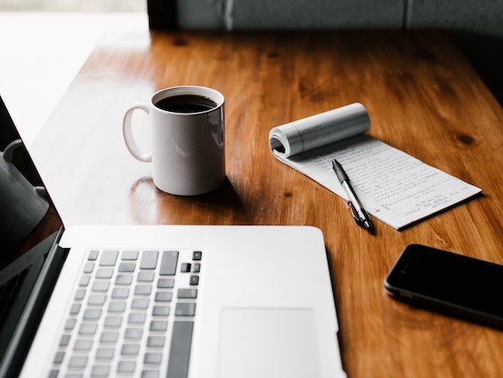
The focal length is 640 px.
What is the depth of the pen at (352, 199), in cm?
79.9
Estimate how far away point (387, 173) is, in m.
0.90
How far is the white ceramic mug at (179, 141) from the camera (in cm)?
80.7
